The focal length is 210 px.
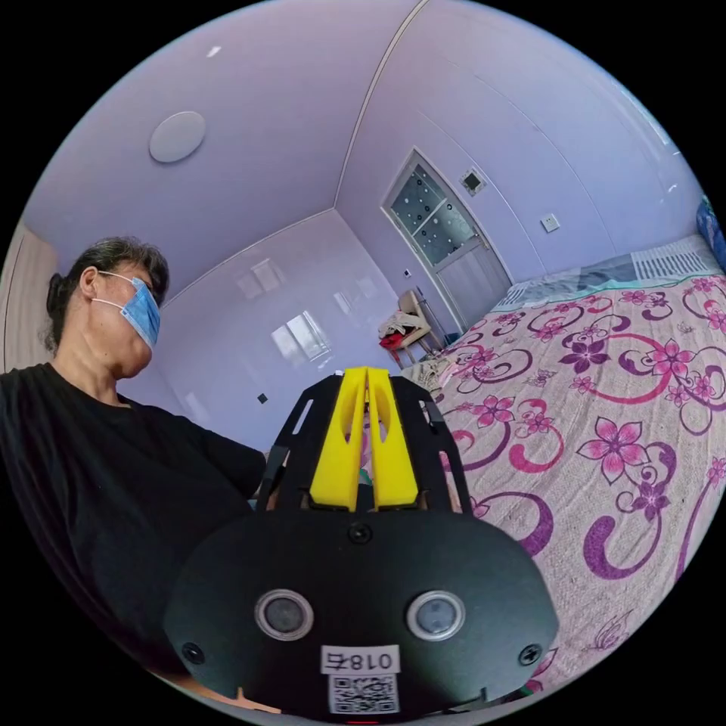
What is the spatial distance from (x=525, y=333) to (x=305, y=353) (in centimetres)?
209.5

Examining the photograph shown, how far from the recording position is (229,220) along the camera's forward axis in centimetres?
155.5

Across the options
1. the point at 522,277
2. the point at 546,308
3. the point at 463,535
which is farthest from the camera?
the point at 522,277

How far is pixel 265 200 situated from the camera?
1.610m

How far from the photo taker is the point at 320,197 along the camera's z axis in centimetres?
205.2

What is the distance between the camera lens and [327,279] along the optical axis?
7.869 feet

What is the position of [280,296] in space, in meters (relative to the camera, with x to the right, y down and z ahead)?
(-0.970, -0.848, 2.251)

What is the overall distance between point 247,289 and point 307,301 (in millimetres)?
730

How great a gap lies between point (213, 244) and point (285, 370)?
5.323 ft

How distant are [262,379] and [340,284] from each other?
4.670ft

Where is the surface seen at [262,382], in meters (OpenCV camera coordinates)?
(-1.115, 0.132, 2.175)

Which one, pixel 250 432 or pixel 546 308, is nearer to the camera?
pixel 546 308

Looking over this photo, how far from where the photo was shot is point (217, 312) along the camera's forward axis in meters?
2.051

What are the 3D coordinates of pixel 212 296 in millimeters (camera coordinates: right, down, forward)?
(-1782, -862, 2028)

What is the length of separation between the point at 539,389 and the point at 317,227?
2913 millimetres

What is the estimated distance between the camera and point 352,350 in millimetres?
2438

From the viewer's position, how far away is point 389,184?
1.495 meters

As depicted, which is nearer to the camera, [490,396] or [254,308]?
[490,396]

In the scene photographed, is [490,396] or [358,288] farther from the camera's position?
[358,288]

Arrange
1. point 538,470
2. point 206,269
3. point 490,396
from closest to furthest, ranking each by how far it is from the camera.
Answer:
1. point 538,470
2. point 490,396
3. point 206,269

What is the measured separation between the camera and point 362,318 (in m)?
2.490

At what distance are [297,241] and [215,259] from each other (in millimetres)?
1031

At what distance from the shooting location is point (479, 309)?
165.0 cm
